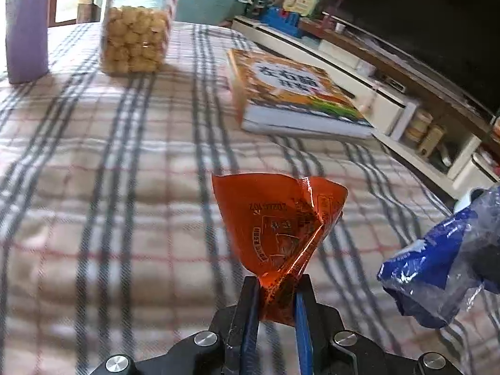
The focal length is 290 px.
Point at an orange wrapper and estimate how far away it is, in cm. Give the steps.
Location: (277, 217)
Endpoints: (270, 319), (280, 175)
Size in the image = √((280 - 270)² + (319 - 175)²) = 144 px
True size ≈ 5.8 cm
Depth = focal length · true size / size in the image = 290 · 5.8 / 144 = 11.7 cm
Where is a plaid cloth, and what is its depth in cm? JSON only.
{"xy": [69, 237], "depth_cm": 14.3}
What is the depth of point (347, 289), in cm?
18.8
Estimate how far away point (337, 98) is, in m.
0.361
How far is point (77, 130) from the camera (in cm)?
21.1
